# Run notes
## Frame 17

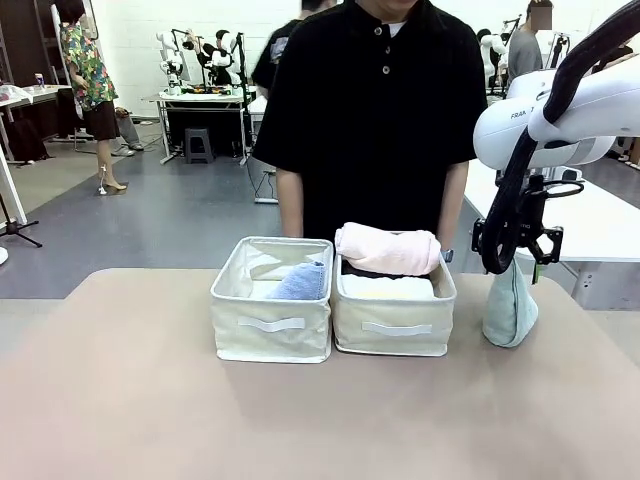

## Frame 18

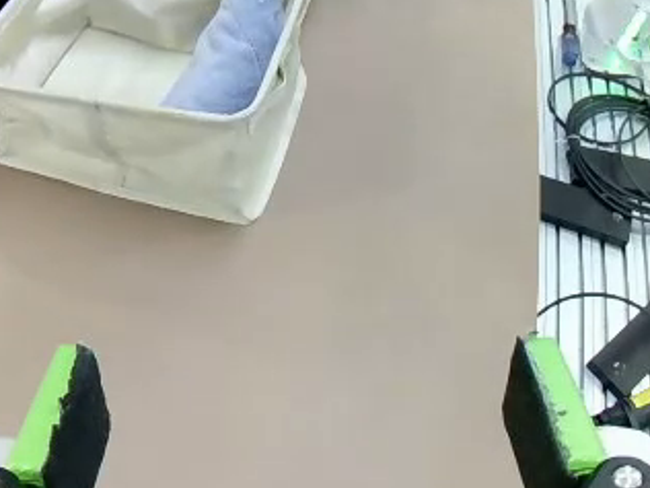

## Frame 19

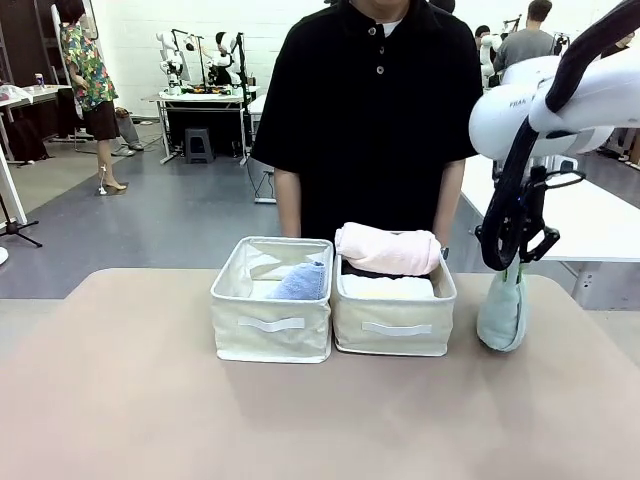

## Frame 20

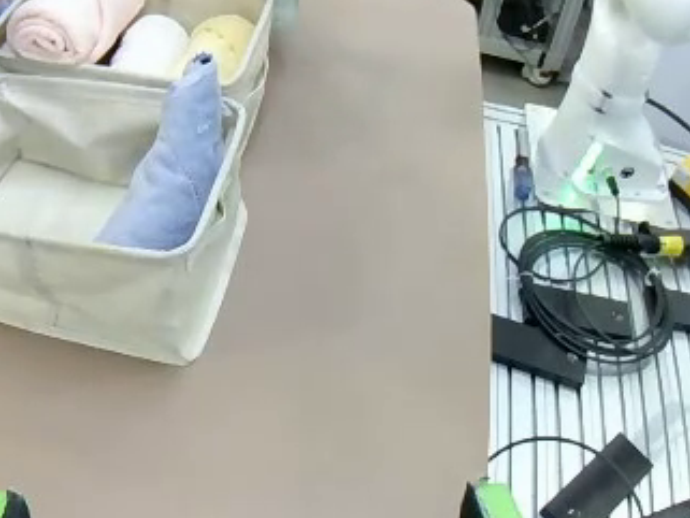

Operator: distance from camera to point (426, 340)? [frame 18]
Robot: 0.640 metres
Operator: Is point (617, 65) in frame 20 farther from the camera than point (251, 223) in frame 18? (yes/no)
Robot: Yes
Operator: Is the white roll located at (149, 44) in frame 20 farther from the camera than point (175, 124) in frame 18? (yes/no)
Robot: Yes
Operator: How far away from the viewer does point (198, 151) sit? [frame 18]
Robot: 0.612 metres
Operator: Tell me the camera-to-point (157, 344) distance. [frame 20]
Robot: 0.652 metres
